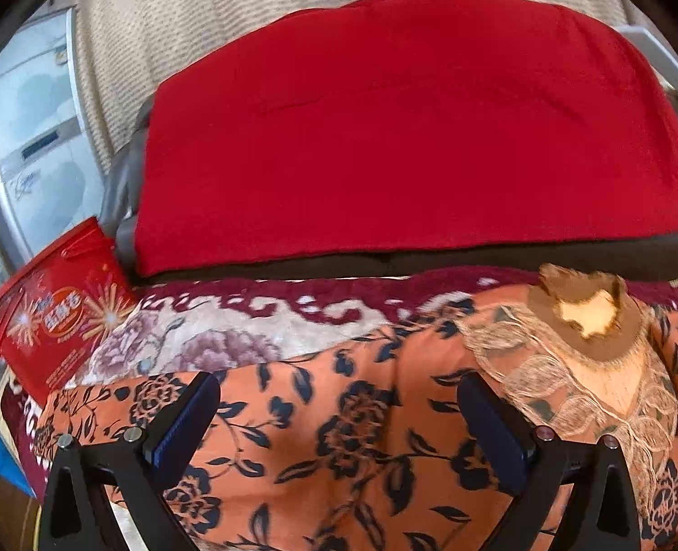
Say whether pixel <569, 334> sits closer to the lens than pixel <128, 406> does.
Answer: yes
Say whether pixel <282, 395> sits closer to the lens than pixel <356, 412> does.
Answer: no
Say whether pixel <512, 317> sits closer to the lens than pixel <218, 215> does.
Answer: yes
Camera-to-pixel <360, 458> range in centimetres? Leave out the unit.
Answer: 15.1
How much is the distance from pixel <512, 317> to pixel <128, 406> in centimetres? Leave out the unit.
Answer: 37.2
Estimate the real-world distance between pixel <569, 334> and pixel <218, 215>. (in centimetres) Leave out the unit.
Answer: 49.9
